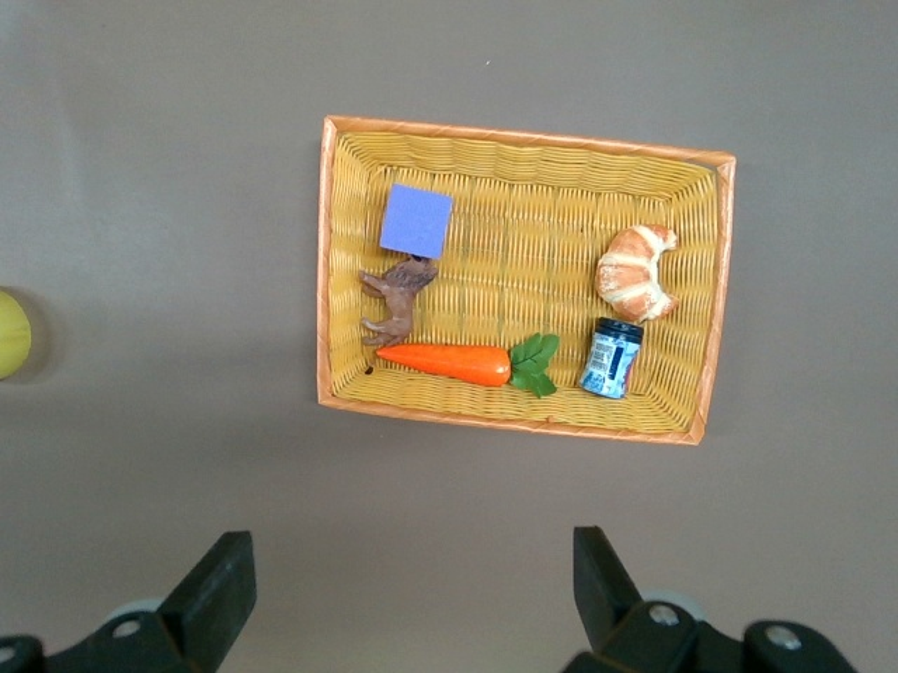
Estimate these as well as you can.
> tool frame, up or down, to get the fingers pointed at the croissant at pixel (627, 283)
up
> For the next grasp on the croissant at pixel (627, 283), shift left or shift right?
right
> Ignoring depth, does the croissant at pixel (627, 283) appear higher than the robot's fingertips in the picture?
yes
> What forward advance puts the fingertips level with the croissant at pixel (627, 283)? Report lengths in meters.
0.385m
